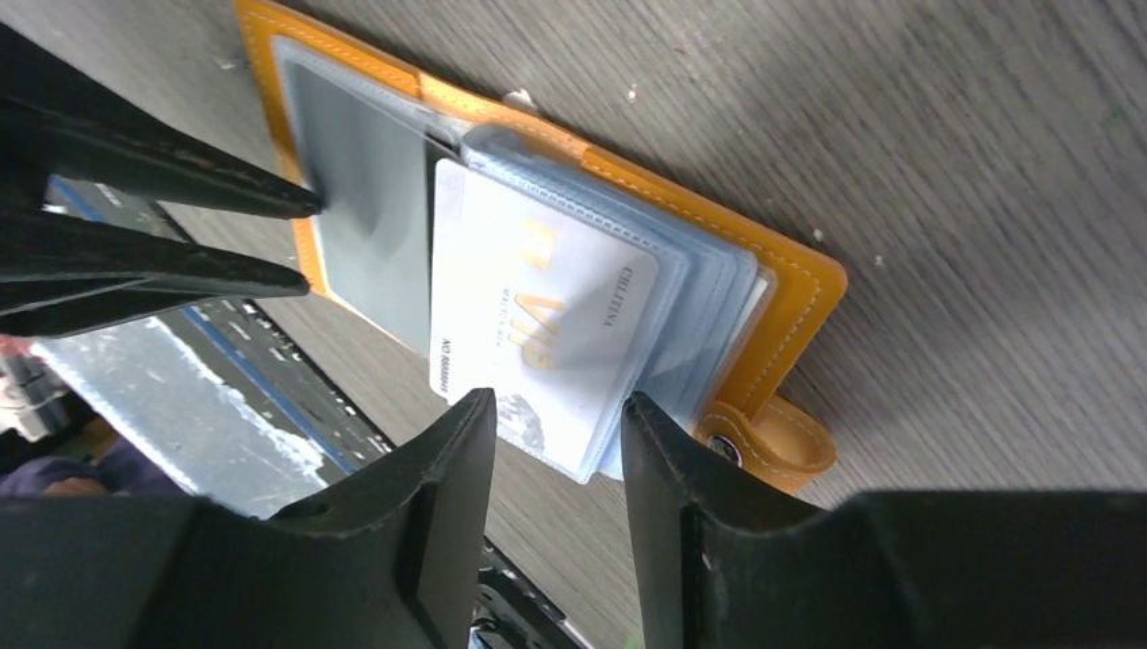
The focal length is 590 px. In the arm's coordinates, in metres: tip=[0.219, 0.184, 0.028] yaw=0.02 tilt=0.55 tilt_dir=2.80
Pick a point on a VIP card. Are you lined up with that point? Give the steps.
VIP card: at (543, 317)
Going straight down, the gripper lands at: (563, 391)
Offset right in the picture ≈ -0.006 m
Offset up in the picture ≈ 0.022 m
Picture right, in the arm's axes = (cos(yaw), sin(yaw)) = (cos(0.02), sin(0.02)) = (1.000, 0.020)
Picture up, in the arm's axes = (-sin(yaw), cos(yaw)) = (-0.020, 1.000)
Move = offset right · picture right + offset up · picture up = -0.006 · (1.000, 0.020) + 0.022 · (-0.020, 1.000) = (-0.006, 0.022) m
Target = tip + move = (0.219, 0.184) + (-0.006, 0.022) = (0.213, 0.206) m
Distance to move = √((-0.006)² + 0.022²) = 0.023 m
Lined up (within 0.02 m)? 0.023 ≥ 0.02, so no
